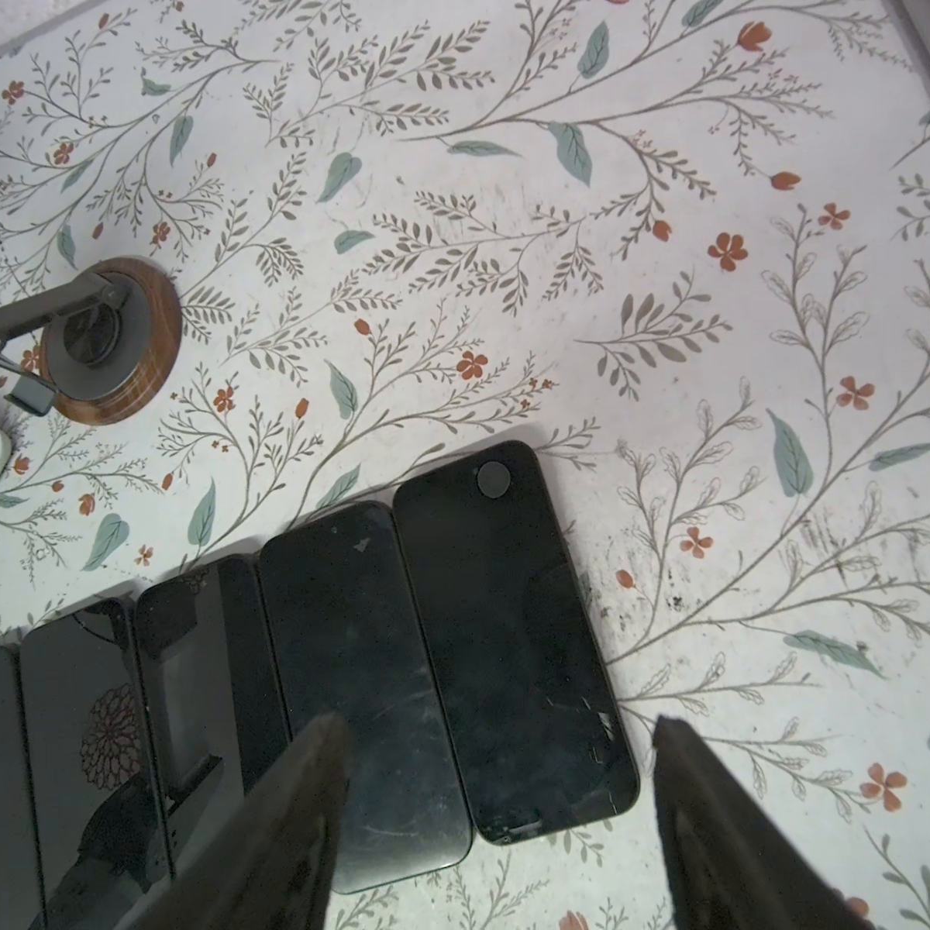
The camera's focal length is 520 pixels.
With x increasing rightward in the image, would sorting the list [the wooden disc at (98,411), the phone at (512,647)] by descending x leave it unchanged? no
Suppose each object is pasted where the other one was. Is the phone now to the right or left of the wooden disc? left
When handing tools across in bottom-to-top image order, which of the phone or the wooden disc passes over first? the phone
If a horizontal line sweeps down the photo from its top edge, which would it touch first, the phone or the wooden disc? the wooden disc
